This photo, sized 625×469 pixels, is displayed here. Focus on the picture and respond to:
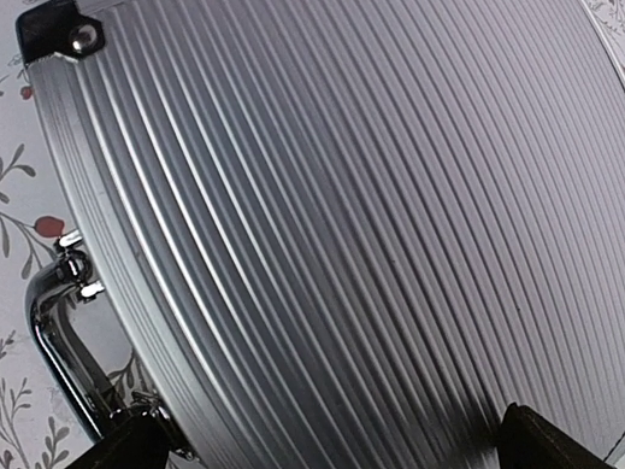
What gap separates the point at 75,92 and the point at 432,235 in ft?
0.28

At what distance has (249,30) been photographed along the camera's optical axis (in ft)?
0.28

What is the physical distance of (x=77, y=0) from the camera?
0.07 metres

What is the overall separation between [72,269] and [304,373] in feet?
0.22

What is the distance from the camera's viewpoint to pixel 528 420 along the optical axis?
8.3cm

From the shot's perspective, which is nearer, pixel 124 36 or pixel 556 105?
pixel 124 36

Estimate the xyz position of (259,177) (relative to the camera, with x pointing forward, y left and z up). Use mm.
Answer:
(81, 11, 11)

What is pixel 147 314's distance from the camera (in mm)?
72

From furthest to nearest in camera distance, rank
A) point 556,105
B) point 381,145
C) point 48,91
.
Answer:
point 556,105
point 381,145
point 48,91

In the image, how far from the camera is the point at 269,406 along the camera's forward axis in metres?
0.08

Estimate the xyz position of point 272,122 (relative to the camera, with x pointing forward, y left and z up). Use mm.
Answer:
(83, 8, 23)

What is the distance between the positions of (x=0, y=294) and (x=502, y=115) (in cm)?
17.0

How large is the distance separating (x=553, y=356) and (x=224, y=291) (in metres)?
0.09

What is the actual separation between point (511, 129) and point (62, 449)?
0.585 feet

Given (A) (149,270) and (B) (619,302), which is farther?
(B) (619,302)

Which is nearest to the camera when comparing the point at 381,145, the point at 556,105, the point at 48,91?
the point at 48,91

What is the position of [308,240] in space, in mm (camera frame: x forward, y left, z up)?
(83, 1, -1)

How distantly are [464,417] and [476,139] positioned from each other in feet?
0.23

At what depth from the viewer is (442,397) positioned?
8.9 centimetres

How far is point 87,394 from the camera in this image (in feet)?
0.37

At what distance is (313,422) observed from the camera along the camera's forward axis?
79 millimetres

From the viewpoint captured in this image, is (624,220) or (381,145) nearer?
(381,145)

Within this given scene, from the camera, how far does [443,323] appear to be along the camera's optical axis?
9.1 cm
